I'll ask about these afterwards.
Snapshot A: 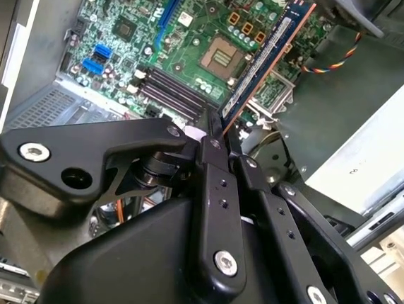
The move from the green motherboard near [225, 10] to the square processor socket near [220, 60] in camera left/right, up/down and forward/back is 0 centimetres left, 5 centimetres down and 3 centimetres forward.
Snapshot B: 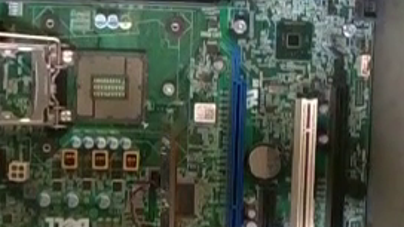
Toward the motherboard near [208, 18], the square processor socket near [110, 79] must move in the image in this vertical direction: up.
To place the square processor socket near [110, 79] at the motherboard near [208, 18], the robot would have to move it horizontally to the right in the image.
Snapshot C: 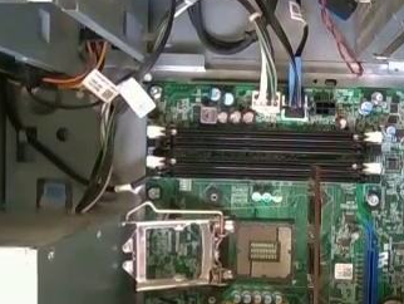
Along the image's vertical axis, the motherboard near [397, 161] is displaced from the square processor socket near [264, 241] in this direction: up.
